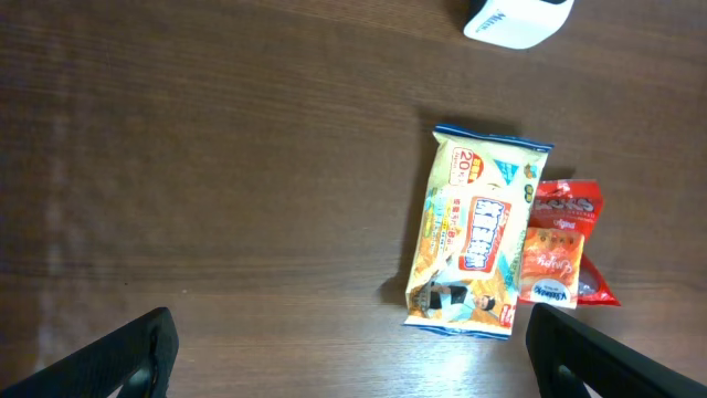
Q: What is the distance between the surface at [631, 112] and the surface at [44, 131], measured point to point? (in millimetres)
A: 652 mm.
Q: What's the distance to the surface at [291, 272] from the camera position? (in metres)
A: 0.372 m.
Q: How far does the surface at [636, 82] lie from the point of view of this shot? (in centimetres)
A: 46.0 cm.
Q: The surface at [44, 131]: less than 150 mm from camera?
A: No.
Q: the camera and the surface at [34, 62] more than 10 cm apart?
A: Yes.
